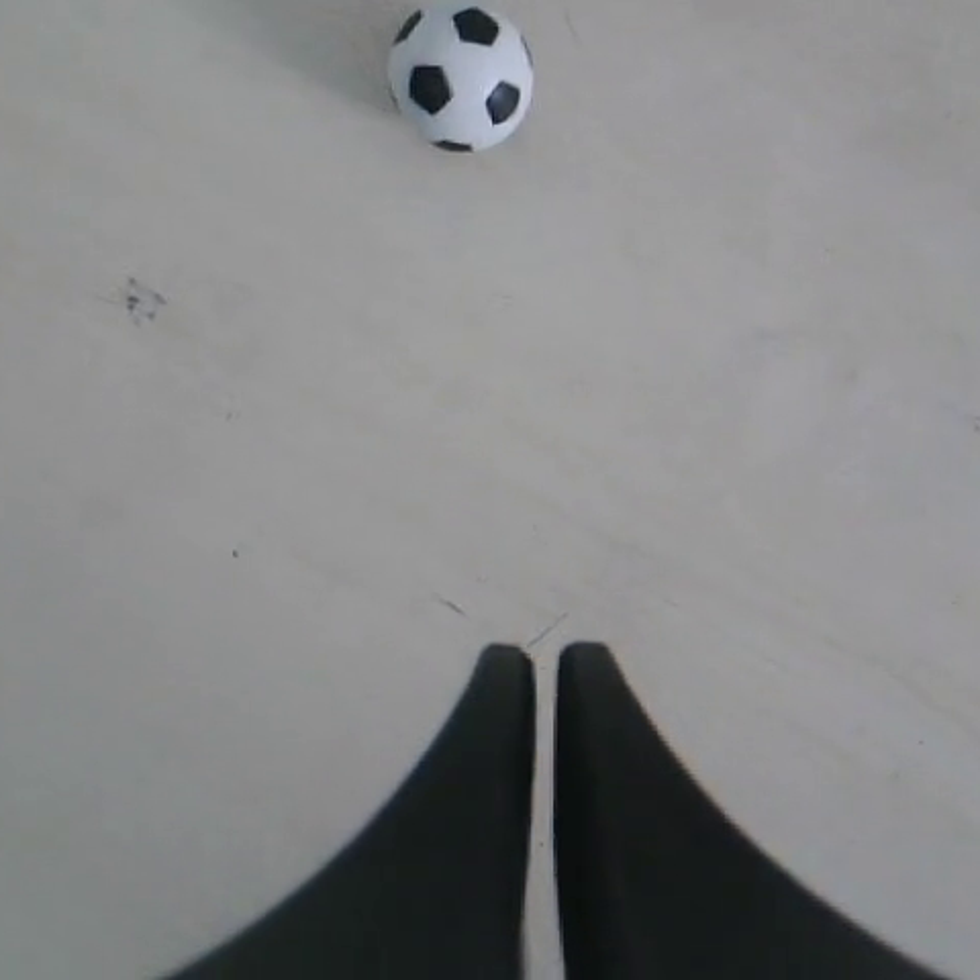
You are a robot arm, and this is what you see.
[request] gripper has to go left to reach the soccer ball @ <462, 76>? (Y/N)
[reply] Y
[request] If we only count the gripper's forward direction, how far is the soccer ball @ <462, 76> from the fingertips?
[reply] It's 14.9 centimetres.
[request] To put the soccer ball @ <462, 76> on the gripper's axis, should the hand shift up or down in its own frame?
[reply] It's up.
